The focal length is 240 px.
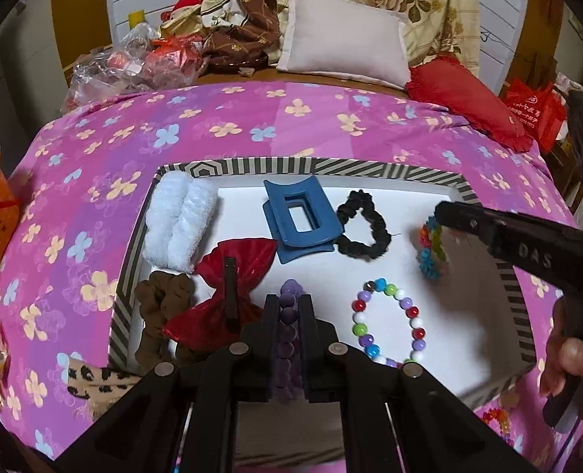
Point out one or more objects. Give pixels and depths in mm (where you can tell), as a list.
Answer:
- purple bead bracelet (287,318)
- striped box lid (250,165): 211 mm
- pink flowered bedspread (211,118): 320 mm
- black scrunchie (363,232): 211 mm
- red bow (231,283): 151 mm

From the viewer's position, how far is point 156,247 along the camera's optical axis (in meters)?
0.15

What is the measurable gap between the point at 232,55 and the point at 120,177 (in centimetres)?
47.5

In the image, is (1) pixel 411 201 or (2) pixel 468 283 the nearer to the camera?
(2) pixel 468 283

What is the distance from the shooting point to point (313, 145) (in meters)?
0.28

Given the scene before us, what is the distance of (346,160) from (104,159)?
1.114 feet

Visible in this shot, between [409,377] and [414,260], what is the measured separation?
0.519 ft

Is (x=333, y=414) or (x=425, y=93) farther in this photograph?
(x=425, y=93)

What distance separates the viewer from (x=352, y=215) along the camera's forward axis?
0.21m

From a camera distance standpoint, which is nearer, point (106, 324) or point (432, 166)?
point (106, 324)

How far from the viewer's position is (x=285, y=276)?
0.18 m

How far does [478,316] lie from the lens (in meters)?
0.17

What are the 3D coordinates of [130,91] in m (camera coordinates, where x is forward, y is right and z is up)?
(0.422, -0.401, 0.366)

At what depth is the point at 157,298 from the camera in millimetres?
142

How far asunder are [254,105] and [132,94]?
352 mm

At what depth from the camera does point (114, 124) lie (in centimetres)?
33.1

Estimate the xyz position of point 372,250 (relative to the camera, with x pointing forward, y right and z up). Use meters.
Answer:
(0.191, 0.067, -0.011)

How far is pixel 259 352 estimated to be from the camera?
79 millimetres
